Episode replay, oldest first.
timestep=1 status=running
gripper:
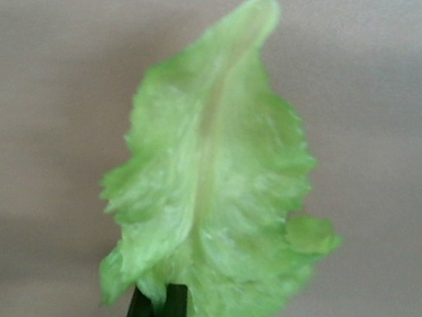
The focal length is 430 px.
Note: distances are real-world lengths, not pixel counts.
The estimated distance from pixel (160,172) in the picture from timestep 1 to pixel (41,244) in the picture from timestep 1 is 77 mm.
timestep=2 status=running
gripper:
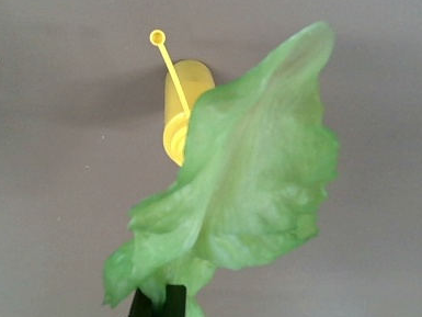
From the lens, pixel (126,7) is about 388 mm away.
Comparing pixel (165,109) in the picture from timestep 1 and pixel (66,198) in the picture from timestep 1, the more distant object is pixel (66,198) in the picture from timestep 1.
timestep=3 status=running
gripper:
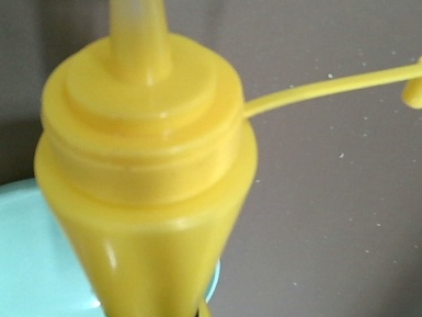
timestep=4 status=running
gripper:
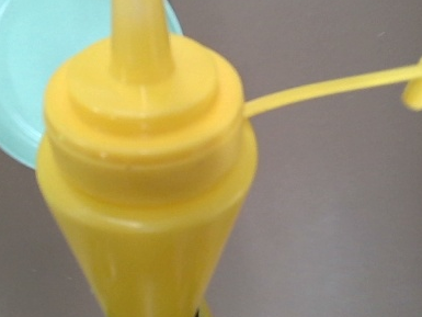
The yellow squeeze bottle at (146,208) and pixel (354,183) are 370 mm apart.
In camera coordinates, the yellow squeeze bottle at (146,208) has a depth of 75 mm.
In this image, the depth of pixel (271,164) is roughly 408 mm.
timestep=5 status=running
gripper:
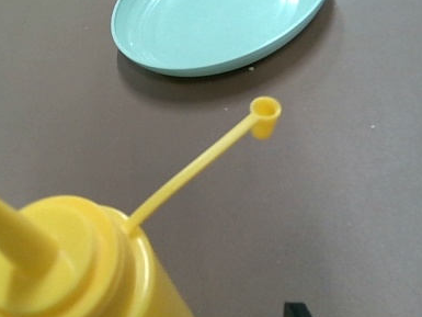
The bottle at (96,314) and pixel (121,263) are 12 mm apart.
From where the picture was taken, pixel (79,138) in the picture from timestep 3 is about 76 mm away.
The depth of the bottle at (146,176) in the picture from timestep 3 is 81 mm.
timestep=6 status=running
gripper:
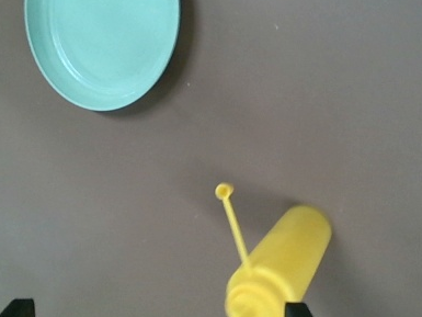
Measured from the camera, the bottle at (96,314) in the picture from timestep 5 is 90 mm away.
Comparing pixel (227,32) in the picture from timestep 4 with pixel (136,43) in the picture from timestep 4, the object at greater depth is pixel (227,32) in the picture from timestep 4.
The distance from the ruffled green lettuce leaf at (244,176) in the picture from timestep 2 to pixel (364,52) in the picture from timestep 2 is 344 mm.
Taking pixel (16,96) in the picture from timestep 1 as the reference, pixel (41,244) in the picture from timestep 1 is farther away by 26 mm.
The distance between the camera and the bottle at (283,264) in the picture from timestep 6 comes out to 289 mm.
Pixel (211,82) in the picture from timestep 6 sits 415 mm from the camera.
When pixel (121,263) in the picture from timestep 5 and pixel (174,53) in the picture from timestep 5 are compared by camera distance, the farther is pixel (174,53) in the picture from timestep 5.
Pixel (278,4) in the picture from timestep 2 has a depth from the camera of 399 mm.
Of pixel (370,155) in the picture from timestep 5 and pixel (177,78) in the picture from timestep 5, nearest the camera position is pixel (370,155) in the picture from timestep 5.
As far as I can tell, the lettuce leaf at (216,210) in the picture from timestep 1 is 157 mm from the camera.
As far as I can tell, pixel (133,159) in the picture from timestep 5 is 315 mm from the camera.
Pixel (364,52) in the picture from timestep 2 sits 427 mm from the camera.
